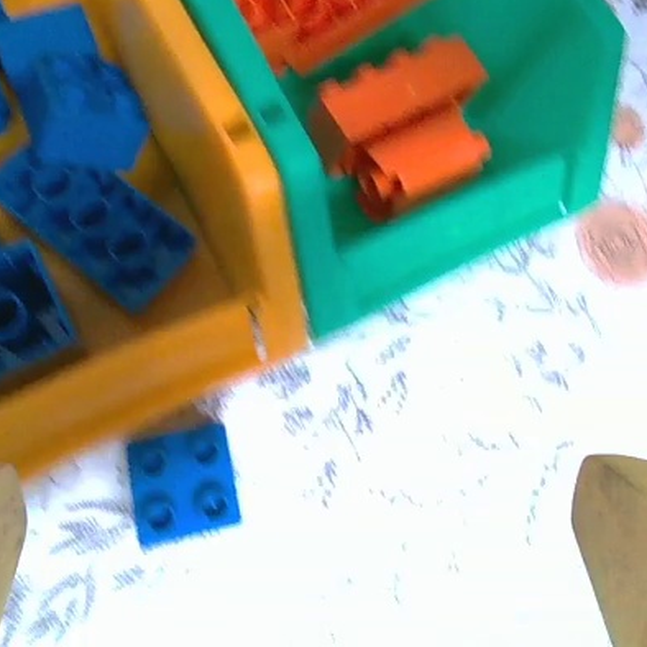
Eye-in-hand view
Please state whether the single blue brick at pixel (x=183, y=480) is down or up from the yellow-orange bin at pixel (x=197, y=73) in the image frame.
(1) up (2) down
=> 2
As seen in the picture, which way should the gripper move horizontally to make room between itself and the single blue brick at pixel (x=183, y=480)?
(1) right (2) left
=> 1
The gripper should back off from the yellow-orange bin at pixel (x=197, y=73); which way should it move sideways?
(1) right (2) left
=> 1
In the direction the gripper is pointing, would moving 3 inches take the fingertips beyond the yellow-orange bin at pixel (x=197, y=73)?
(1) Yes (2) No
=> 2
